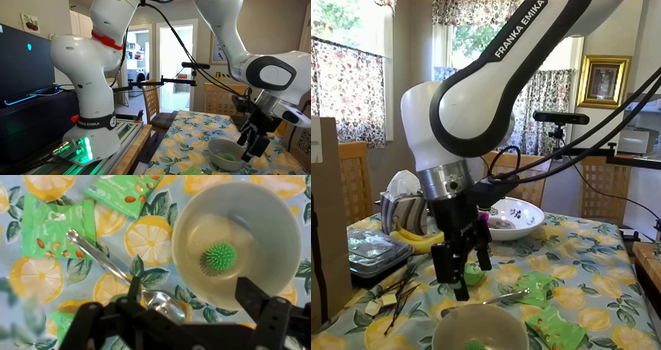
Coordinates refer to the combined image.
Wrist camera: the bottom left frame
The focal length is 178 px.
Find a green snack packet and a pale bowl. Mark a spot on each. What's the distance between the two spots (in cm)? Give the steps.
Green snack packet: at (38, 231), depth ≈ 24.3 cm
Pale bowl: at (274, 245), depth ≈ 22.9 cm
Offset across the image ≈ 31.3 cm
Depth offset = 24.3 - 22.9 = 1.4 cm
Total distance = sqrt(offset across the image^2 + depth offset^2) = sqrt(31.3^2 + 1.4^2) = 31.3 cm
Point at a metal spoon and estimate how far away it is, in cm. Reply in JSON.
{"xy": [110, 266], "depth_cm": 25.9}
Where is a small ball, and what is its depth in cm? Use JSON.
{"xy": [221, 256], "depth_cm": 23.8}
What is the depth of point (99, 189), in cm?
24.7
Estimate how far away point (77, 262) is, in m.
0.269
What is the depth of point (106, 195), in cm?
24.9
